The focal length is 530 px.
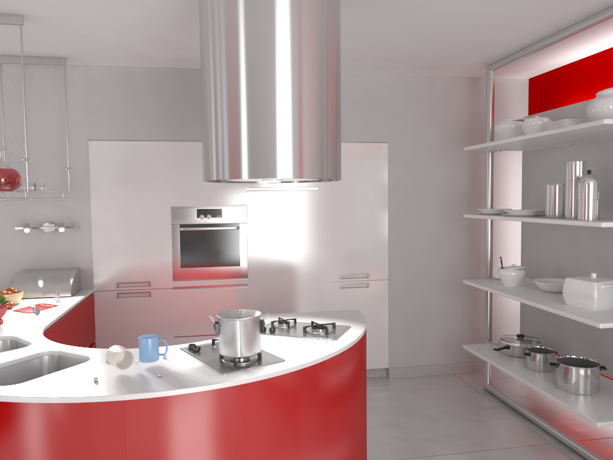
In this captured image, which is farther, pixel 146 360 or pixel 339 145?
pixel 339 145

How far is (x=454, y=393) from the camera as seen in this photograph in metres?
4.25

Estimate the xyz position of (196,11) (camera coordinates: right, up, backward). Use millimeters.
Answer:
(-605, 1201, -2922)

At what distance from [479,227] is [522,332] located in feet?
3.16

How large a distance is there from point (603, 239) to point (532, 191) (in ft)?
2.76

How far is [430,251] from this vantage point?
15.2 ft

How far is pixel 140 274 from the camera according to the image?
4.19 metres

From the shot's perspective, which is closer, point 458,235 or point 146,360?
point 146,360

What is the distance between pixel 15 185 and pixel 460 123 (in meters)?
3.45

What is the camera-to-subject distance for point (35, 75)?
3977 millimetres

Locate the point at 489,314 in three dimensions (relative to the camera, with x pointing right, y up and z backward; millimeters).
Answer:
(1465, -672, -4239)

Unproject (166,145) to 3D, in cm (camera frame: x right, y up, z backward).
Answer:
(-110, 67, -417)

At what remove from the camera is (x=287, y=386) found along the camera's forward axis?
7.09 feet

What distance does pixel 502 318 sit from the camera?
4778 millimetres

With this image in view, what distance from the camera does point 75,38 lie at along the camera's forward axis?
3370 millimetres

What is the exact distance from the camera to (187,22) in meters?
3.10

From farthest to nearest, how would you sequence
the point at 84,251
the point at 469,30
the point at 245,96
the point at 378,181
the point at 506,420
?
the point at 378,181 > the point at 84,251 > the point at 506,420 > the point at 469,30 > the point at 245,96

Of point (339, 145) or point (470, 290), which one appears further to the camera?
point (470, 290)

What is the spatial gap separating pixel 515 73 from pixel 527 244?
57.3 inches

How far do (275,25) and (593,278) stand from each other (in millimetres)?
2269

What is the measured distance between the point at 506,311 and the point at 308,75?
3.43 metres

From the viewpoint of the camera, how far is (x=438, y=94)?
4.55 meters

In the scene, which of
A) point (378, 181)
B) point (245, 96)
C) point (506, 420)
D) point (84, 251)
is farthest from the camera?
point (378, 181)
